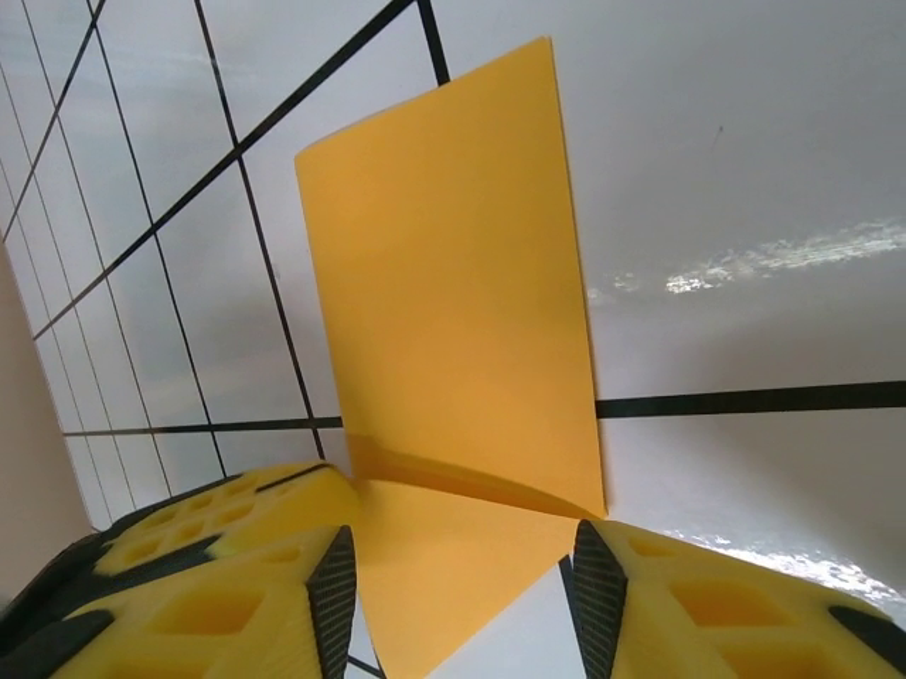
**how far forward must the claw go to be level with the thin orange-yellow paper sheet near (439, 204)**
About 6.9 centimeters

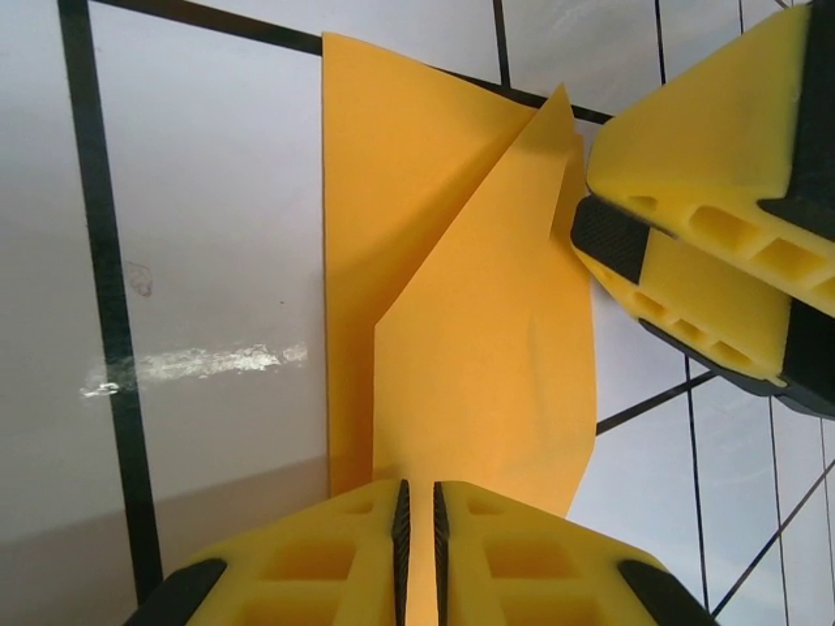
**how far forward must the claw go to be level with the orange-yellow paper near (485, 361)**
About 3.5 centimeters

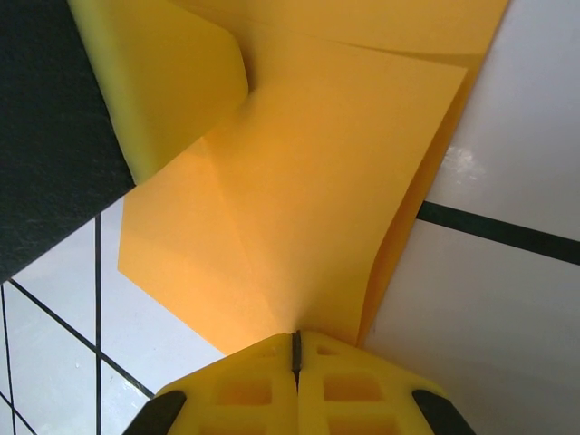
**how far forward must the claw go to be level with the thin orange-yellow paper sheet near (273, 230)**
About 1.5 centimeters

